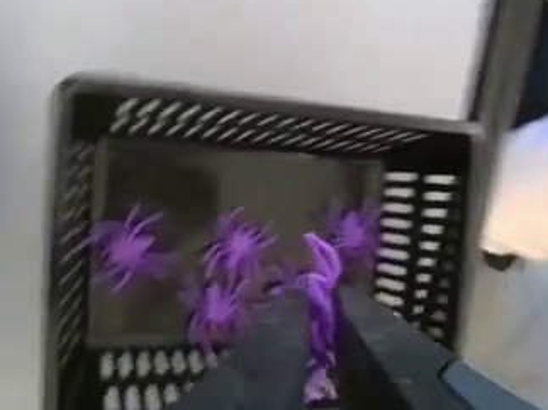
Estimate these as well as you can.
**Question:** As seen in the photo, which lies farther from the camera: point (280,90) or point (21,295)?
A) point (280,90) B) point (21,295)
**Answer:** A)

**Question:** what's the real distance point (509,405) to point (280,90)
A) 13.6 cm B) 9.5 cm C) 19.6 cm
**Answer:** C)

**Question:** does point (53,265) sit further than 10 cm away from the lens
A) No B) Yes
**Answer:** B)

